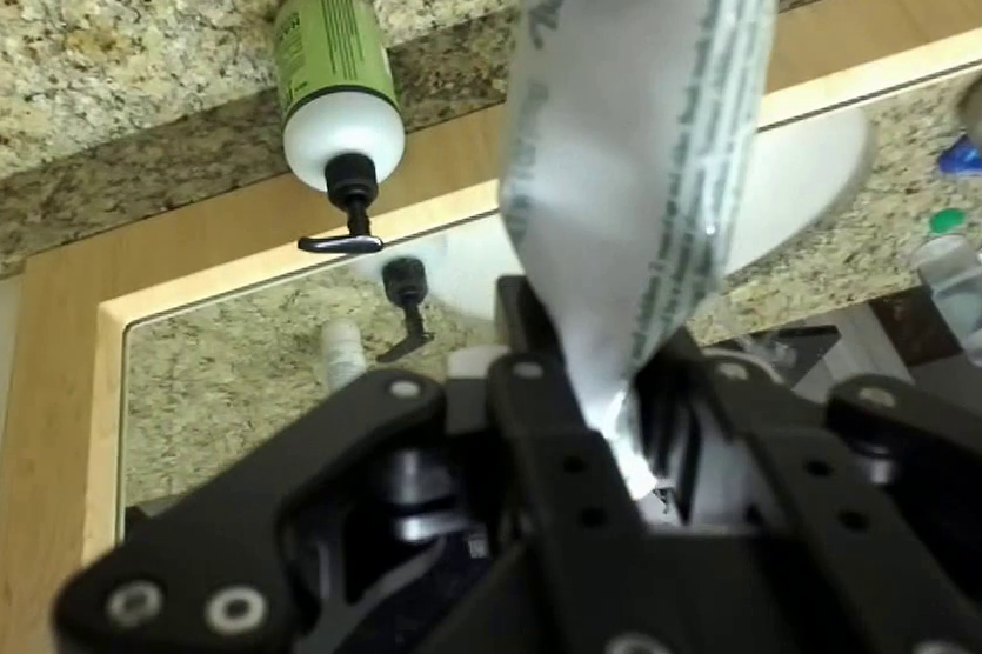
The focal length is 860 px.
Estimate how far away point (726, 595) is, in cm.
8.7
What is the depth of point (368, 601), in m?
0.109
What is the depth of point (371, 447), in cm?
10.7
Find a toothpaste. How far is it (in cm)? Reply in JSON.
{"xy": [638, 78], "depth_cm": 11.4}
